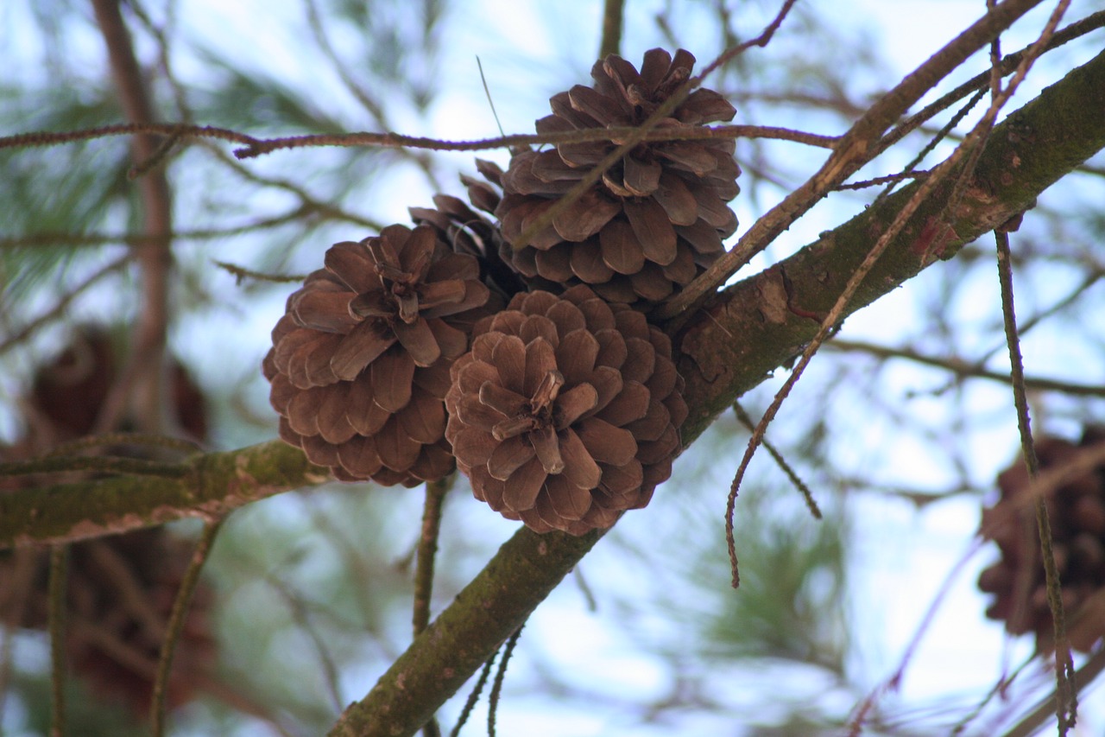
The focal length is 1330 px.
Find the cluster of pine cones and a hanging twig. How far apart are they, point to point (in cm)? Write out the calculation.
Cluster of pine cones: at (518, 318), depth ≈ 39.9 cm
Hanging twig: at (1043, 523), depth ≈ 36.8 cm
Offset across the image ≈ 15.7 cm
Depth offset = 39.9 - 36.8 = 3.1 cm
Straight-line distance = √(offset across the image² + depth offset²) = √(15.7² + 3.1²) = 16.0 cm
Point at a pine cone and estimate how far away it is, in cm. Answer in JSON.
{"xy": [375, 357], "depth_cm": 41.5}
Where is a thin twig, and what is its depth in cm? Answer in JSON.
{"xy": [537, 137], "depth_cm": 32.4}
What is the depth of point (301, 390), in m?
0.42
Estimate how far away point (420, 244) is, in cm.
42.2
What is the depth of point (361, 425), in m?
0.41
